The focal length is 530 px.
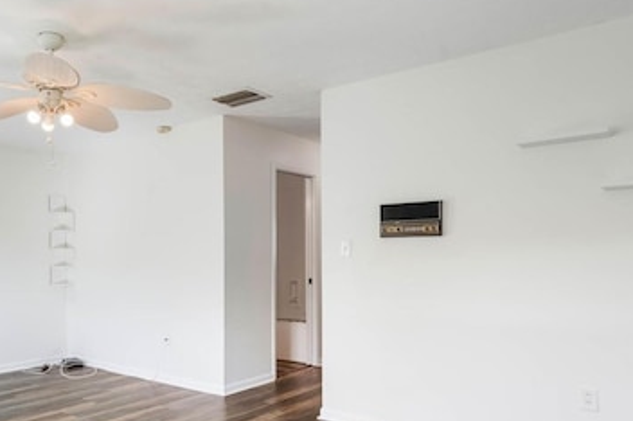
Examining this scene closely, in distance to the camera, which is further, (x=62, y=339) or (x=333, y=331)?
(x=62, y=339)

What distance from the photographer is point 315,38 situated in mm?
3072

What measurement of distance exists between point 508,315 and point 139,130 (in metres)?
3.53

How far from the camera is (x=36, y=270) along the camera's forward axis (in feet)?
17.9

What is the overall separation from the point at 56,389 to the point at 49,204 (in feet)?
7.24

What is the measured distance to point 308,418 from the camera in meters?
3.78

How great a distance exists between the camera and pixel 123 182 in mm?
5256

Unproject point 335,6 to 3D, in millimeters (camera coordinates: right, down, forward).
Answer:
(69, -975, 2719)

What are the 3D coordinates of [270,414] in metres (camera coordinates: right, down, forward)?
(-0.35, 1.55, 3.83)

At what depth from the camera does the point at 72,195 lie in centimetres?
568

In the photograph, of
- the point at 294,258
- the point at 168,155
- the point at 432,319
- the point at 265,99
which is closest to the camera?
the point at 432,319

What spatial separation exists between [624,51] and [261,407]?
10.6 feet

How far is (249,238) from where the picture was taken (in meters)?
4.77

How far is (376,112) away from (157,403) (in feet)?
9.20

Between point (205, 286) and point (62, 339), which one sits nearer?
point (205, 286)

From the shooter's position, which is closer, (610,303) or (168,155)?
(610,303)

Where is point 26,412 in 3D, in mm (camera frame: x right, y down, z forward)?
(-2258, 1568, 3672)

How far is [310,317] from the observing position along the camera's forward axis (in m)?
5.76

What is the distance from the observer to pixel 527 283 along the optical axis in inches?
124

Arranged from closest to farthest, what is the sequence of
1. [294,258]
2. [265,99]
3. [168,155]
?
[265,99] < [168,155] < [294,258]

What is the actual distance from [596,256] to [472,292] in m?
0.66

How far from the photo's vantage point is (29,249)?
213 inches

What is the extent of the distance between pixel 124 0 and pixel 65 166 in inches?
150
